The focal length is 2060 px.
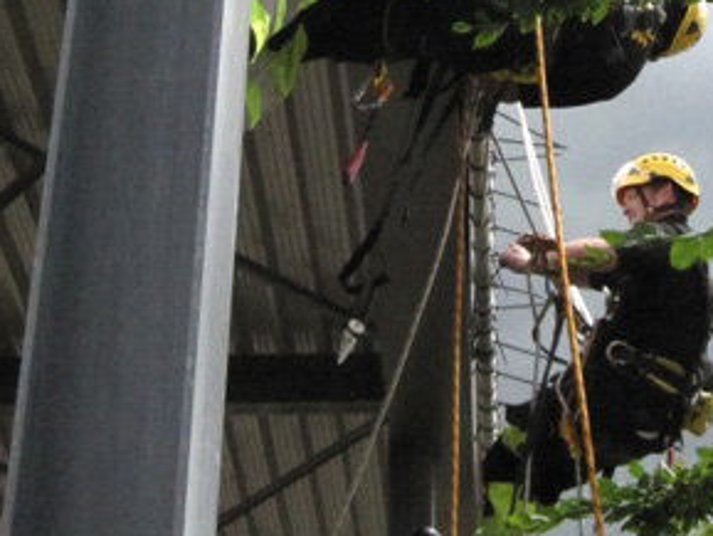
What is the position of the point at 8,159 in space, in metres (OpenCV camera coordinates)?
(-1.63, -0.51, 9.76)

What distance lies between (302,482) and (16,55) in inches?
125

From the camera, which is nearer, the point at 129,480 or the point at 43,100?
the point at 129,480

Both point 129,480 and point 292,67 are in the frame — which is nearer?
point 129,480

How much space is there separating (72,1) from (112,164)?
30cm

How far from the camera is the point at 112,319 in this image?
275 centimetres

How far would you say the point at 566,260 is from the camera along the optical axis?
639 cm

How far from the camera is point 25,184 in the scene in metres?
9.15

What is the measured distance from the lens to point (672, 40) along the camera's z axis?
23.4 feet

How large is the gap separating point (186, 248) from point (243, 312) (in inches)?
294

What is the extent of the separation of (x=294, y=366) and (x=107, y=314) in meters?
7.44

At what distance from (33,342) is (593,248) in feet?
12.9

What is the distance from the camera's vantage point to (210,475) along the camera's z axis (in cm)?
274

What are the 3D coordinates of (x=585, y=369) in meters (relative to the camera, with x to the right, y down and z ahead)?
(0.84, 0.37, 7.53)

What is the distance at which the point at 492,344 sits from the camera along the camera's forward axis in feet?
29.5

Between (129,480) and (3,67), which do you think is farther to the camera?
(3,67)

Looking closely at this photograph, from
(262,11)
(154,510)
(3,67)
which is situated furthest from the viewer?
(3,67)

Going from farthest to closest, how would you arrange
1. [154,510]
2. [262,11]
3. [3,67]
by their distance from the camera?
[3,67]
[262,11]
[154,510]

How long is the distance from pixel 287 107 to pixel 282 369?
1580 mm

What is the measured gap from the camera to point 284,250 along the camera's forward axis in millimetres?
9953

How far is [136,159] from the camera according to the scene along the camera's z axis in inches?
113

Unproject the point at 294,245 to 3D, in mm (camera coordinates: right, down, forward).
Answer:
(-295, -107, 9917)

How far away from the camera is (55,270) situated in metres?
2.82
